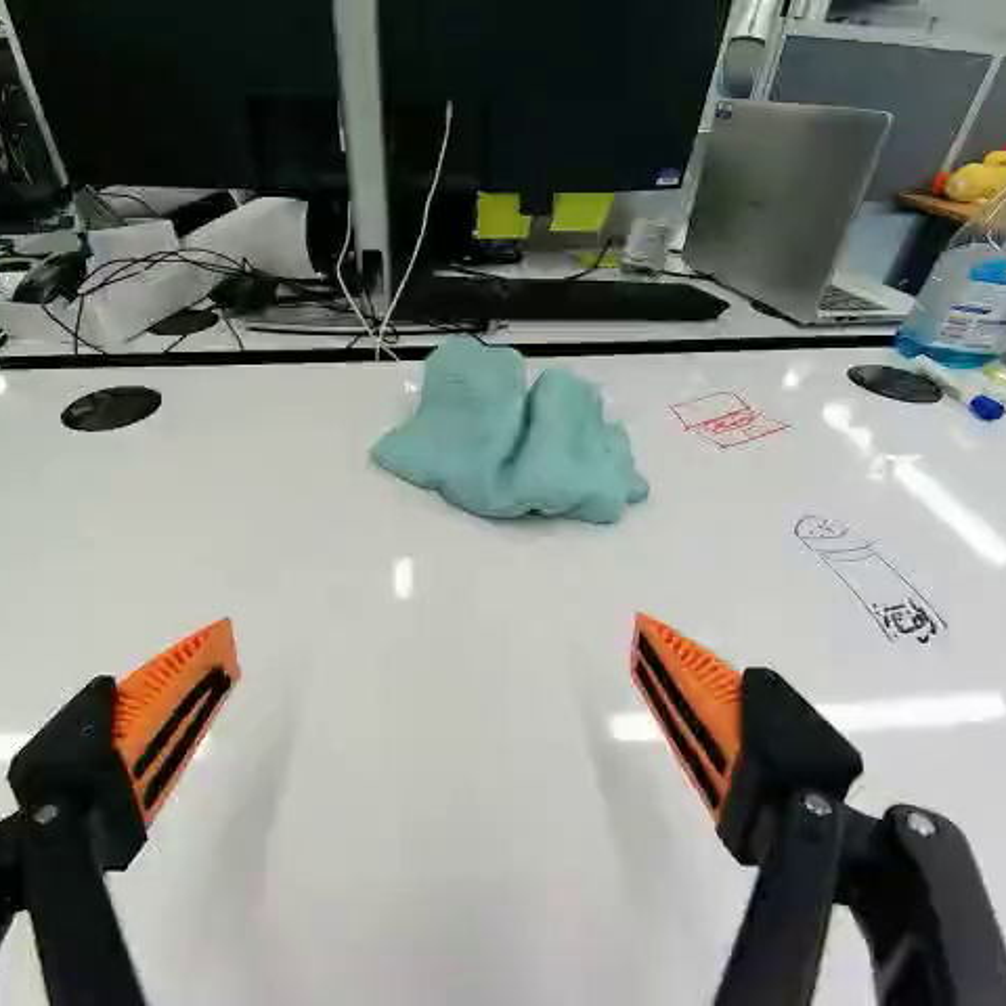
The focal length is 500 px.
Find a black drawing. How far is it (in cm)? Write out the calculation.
Position in the image: (872, 577)
Endpoints: (813, 514), (928, 642)
Size in the image = √((928 − 813)² + (642 − 514)²) = 172 px
Actual size ≈ 11.0 cm
Distance = focal length × actual size ÷ size in the image = 500 × 11.0 ÷ 172 = 32.0 cm
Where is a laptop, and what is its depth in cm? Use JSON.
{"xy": [789, 210], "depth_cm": 63.2}
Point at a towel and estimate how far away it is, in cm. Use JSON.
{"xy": [514, 436], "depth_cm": 40.4}
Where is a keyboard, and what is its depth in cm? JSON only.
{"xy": [581, 302], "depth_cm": 65.0}
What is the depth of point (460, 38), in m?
0.488
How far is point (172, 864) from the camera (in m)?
0.202
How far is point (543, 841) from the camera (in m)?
0.211
